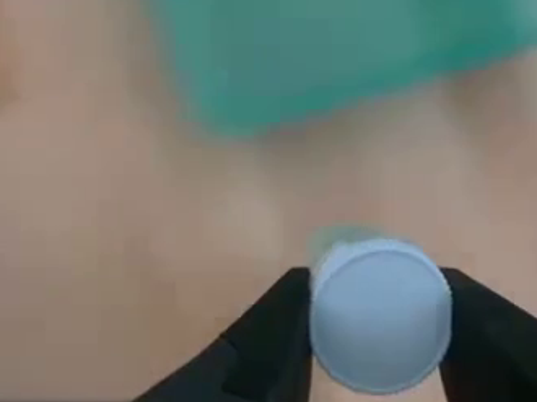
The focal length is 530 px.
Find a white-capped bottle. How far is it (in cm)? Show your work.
Location: (379, 314)
Edge pixels: (380, 235), (380, 394)
Size in the image = 394 - 235 = 159 px
True size: about 2.6 cm
Distance from the camera = focal length * true size / size in the image = 530 * 2.6 / 159 = 8.7 cm
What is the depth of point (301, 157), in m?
0.214
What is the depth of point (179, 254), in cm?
19.6
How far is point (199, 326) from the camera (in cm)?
19.6
